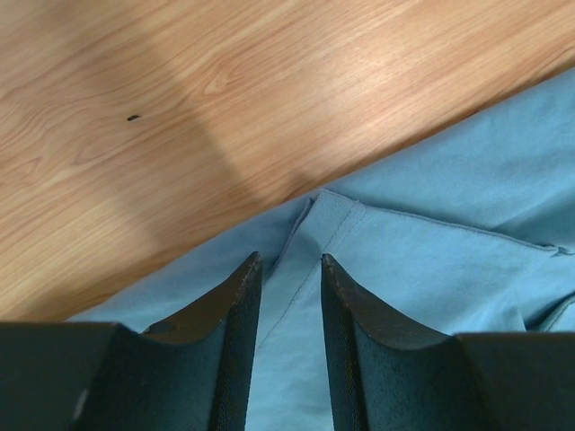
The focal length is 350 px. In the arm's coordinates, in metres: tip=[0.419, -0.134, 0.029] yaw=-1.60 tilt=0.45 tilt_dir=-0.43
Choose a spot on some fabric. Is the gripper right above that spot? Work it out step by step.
Fabric: at (454, 228)
Spot straight below the gripper: (288, 259)
Error right in the picture: about 0.073 m
Error up in the picture: about 0.013 m
Picture right, in the arm's axes = (cos(yaw), sin(yaw)) = (cos(-1.60), sin(-1.60)) = (-0.029, -1.000)
Picture up, in the arm's axes = (-sin(yaw), cos(yaw)) = (1.000, -0.029)
Move = error right * picture right + error up * picture up = 0.073 * (-0.029, -1.000) + 0.013 * (1.000, -0.029) = (0.011, -0.073) m
Target = tip + move = (0.419, -0.134) + (0.011, -0.073) = (0.430, -0.207) m
Length of the move = sqrt(0.011^2 + (-0.073)^2) = 0.074 m
Lined up (within 0.02 m)? 0.074 >= 0.02, so no
